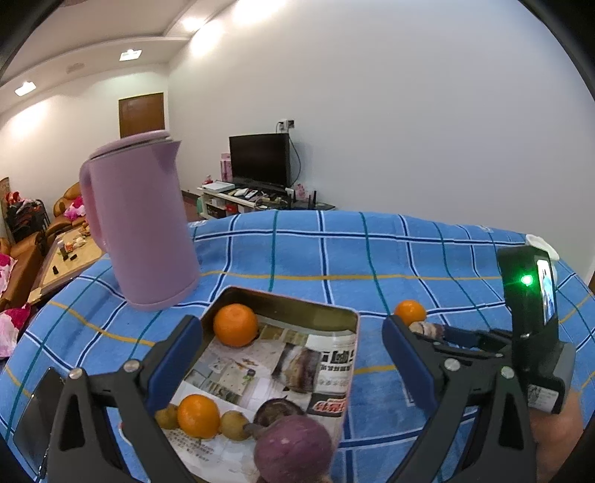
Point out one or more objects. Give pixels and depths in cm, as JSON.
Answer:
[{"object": "round purple fruit", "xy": [293, 448], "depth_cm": 8.7}, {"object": "pink kettle", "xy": [141, 222], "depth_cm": 22.3}, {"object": "pink metal tin", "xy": [282, 297], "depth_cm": 23.2}]

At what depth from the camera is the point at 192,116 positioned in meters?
2.575

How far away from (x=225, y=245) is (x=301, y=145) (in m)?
1.534

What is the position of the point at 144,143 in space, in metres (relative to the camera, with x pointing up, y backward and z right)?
(0.122, -0.192, -0.162)

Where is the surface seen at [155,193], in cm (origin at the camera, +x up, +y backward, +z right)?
(7.1, -22.4, -15.8)

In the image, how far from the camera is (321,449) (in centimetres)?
9.1

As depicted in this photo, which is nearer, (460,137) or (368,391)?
(368,391)

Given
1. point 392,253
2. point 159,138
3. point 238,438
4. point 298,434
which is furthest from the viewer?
point 392,253

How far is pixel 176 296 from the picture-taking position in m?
0.284

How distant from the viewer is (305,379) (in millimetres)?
165

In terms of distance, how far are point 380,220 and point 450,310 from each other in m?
0.200

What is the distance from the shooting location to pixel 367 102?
45.53 inches

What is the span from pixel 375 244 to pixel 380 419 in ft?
0.902

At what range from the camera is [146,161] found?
0.200 meters

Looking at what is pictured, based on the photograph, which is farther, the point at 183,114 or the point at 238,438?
the point at 183,114

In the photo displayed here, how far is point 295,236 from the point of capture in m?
0.369

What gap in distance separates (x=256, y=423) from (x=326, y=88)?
176.4 cm

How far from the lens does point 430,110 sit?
0.926m
